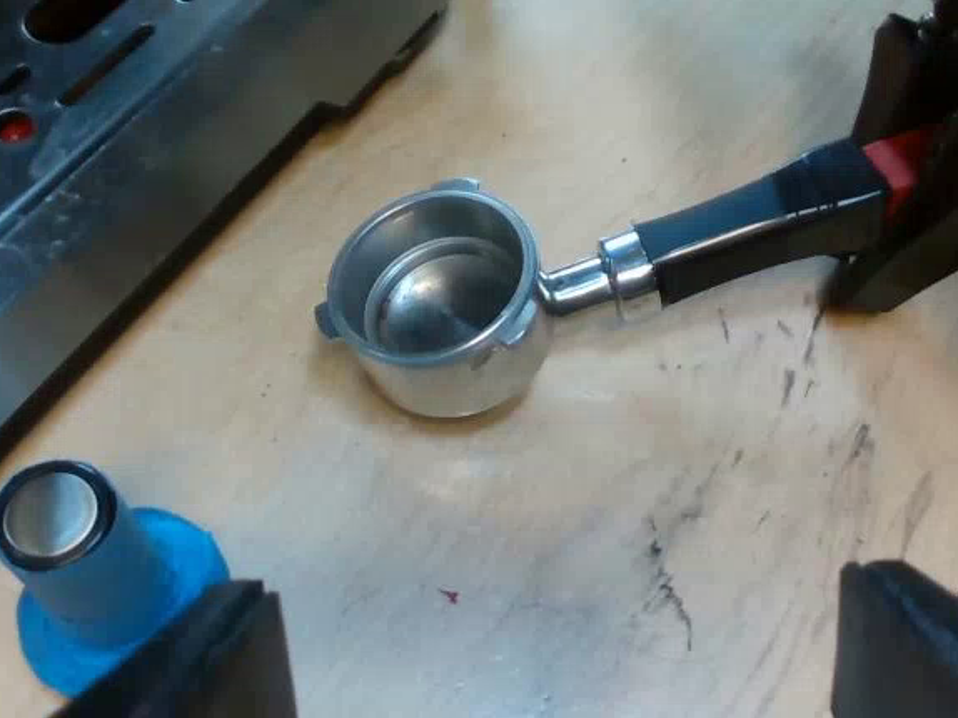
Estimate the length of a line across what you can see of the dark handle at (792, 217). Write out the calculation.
Actual size ≈ 6.8 cm
Endpoints: (656, 272), (885, 180)
Size in the image = √((885 - 656)² + (272 - 180)²) = 247 px
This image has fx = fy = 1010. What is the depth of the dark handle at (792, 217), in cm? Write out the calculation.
Depth = focal length · actual size / size in the image = 1010 · 6.8 / 247 = 27.8 cm
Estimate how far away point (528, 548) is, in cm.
28.5
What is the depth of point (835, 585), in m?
0.29
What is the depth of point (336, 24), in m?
0.31
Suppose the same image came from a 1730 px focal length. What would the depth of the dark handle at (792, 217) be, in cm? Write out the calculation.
Depth = focal length · actual size / size in the image = 1730 · 6.8 / 247 = 47.6 cm
